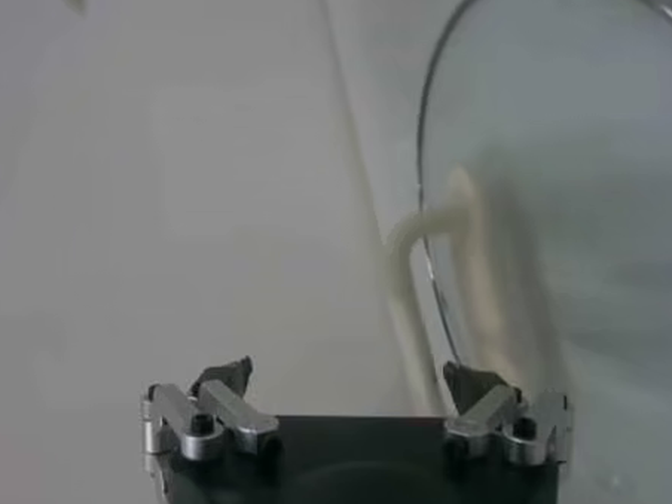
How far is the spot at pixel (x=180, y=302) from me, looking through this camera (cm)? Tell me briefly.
Along the camera's viewing axis, the spot at pixel (x=180, y=302) is 52.2 cm out.

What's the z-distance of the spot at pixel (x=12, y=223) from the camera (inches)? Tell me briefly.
The camera sees the spot at pixel (x=12, y=223) at a depth of 19.6 in.

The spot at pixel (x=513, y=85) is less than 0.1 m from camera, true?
No

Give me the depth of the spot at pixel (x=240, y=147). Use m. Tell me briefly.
The camera is separated from the spot at pixel (x=240, y=147) by 0.511 m.

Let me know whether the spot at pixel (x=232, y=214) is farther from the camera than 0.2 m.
Yes

